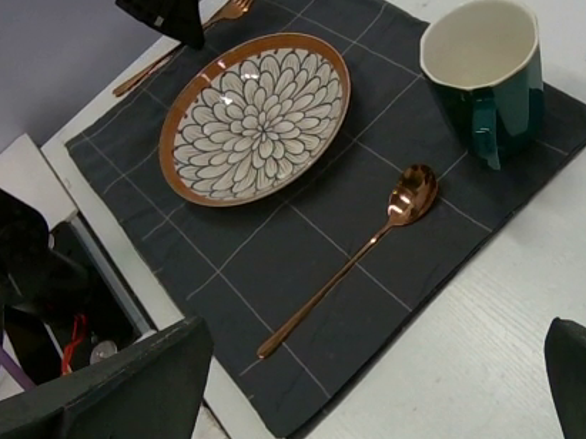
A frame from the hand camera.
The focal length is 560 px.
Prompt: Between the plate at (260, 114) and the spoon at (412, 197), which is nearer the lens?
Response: the spoon

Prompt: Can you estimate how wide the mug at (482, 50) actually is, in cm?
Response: 7.2 cm

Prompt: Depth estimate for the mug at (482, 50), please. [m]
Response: 0.408 m

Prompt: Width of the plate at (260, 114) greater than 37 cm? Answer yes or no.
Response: no

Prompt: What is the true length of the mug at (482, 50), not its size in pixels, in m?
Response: 0.114 m

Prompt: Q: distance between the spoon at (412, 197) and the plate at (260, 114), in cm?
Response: 21.3 cm

